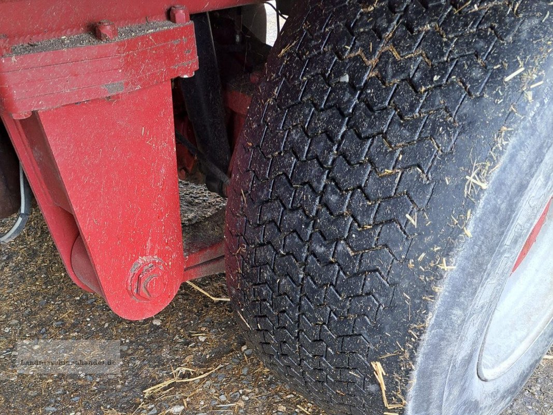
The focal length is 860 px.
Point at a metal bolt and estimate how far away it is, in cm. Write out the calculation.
Location: (147, 279)
Edges: (141, 300), (154, 257)
Apparent size = sqrt((154 - 141)^2 + (300 - 257)^2) = 45 px
Physical size ≈ 6.7 cm
Depth = focal length * physical size / apparent size = 860 * 6.7 / 45 = 128.0 cm
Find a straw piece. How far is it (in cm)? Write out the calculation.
Location: (207, 293)
Edges: (186, 282), (229, 300)
Apparent size = sqrt((229 - 186)^2 + (300 - 282)^2) = 47 px
Physical size ≈ 8.8 cm
Depth = focal length * physical size / apparent size = 860 * 8.8 / 47 = 161.0 cm
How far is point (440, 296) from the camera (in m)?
1.042
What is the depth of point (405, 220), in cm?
103.8
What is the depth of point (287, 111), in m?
1.118
